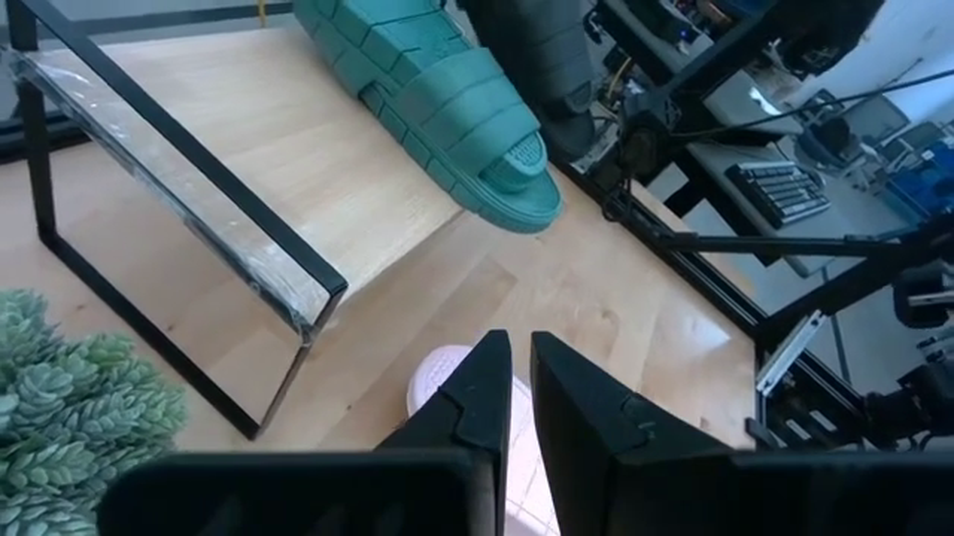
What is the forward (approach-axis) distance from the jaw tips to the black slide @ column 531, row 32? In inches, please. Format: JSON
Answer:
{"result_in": 12.8}
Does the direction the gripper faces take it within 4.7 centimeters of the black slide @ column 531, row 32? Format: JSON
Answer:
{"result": false}
